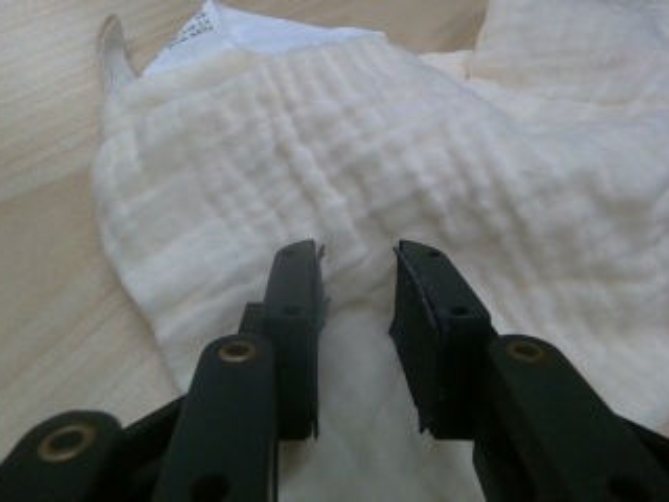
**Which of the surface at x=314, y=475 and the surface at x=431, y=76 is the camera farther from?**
The surface at x=431, y=76

